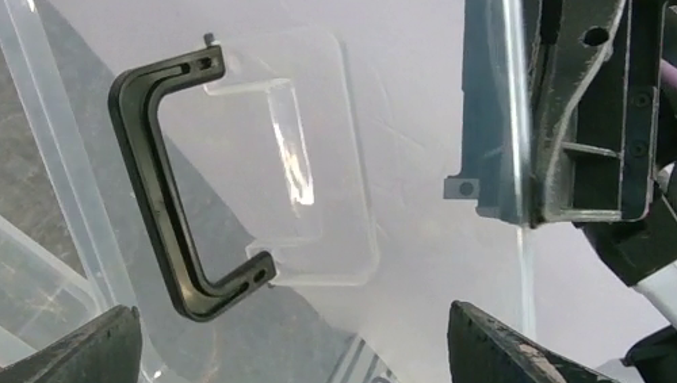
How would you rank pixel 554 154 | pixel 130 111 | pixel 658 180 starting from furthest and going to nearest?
pixel 658 180, pixel 554 154, pixel 130 111

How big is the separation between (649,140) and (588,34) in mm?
48

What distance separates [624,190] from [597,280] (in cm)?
54.7

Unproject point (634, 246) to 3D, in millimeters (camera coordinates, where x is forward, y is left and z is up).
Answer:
(339, -166, -32)

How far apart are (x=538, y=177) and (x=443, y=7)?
0.589m

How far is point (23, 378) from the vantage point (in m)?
0.089

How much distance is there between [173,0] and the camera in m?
0.796

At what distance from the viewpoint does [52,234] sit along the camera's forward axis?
0.538 m

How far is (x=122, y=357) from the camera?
0.124 metres

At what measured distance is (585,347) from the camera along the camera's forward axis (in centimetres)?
74.3

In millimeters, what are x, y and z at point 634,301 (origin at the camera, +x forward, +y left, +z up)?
(718, -355, -133)

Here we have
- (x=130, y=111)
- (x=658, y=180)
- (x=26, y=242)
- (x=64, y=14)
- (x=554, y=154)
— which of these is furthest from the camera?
(x=64, y=14)

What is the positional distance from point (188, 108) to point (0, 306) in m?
0.500

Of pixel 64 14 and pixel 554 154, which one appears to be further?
pixel 64 14

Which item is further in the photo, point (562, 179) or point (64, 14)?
point (64, 14)

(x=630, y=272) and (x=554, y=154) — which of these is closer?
(x=554, y=154)

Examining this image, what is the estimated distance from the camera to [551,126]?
0.183 m

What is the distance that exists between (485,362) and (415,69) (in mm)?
653

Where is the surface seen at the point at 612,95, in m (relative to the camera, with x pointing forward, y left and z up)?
(0.227, -0.101, 0.035)

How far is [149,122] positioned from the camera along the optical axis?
6.20 inches

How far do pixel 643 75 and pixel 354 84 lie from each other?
540 millimetres

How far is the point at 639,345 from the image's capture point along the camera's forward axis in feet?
1.596

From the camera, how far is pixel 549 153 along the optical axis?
176mm
